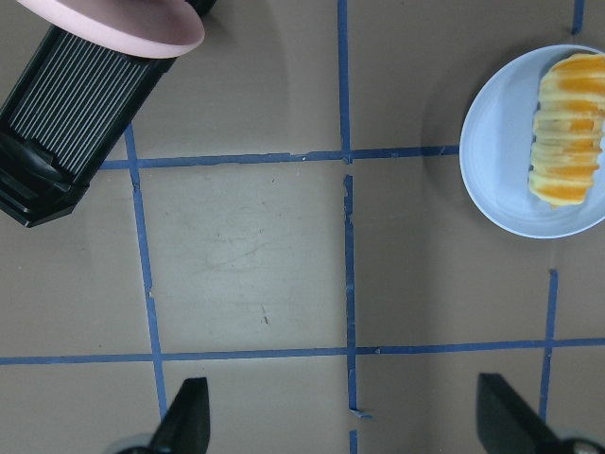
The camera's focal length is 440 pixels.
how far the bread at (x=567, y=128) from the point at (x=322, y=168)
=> 25.1 centimeters
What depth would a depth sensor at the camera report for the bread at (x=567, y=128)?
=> 43.5 centimeters
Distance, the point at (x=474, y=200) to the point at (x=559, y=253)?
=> 13.5 centimeters
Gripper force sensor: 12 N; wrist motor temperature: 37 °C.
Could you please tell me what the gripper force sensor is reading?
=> The gripper force sensor is reading 12 N.
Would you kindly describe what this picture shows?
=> A gripper's view looks down on a surface marked with blue lines, with a black ridged object and part of a pink item at the upper left and a plate of yellow and orange food at the upper right.
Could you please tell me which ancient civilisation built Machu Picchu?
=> Machu Picchu was built by the Inca civilisation.
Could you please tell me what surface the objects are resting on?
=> A grey-brown surface with blue grid lines
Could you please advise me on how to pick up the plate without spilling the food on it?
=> Grip the plate gently by its rim and keep it level as you lift it.
